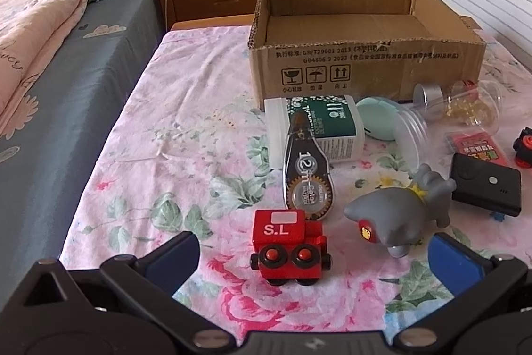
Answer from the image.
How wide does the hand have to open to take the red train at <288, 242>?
Around 4.9 centimetres.
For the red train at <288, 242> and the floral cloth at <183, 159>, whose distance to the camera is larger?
The floral cloth.
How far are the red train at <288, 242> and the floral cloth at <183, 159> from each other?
Around 15.5 centimetres.
